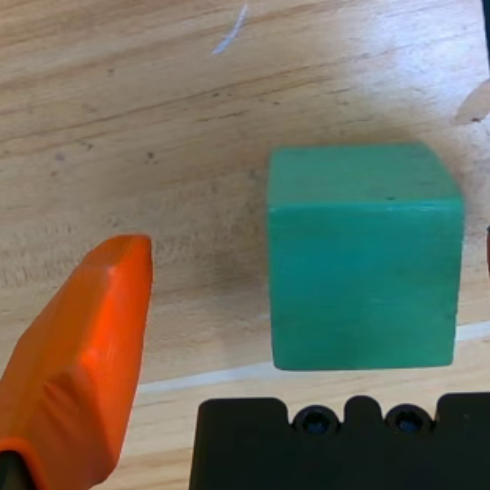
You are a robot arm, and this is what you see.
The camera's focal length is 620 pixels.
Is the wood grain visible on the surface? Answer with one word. Yes
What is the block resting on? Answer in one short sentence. The block is resting on a light wooden surface.
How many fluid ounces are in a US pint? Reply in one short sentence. A US pint contains 16 US fluid ounces.
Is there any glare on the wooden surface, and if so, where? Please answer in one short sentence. Yes, there is a bright, whitish glare on the wood toward the upper right.
Before the grasp: does the small teal-green plain cube at (366,254) fit within a 2 cm grip aperture? True or false? false
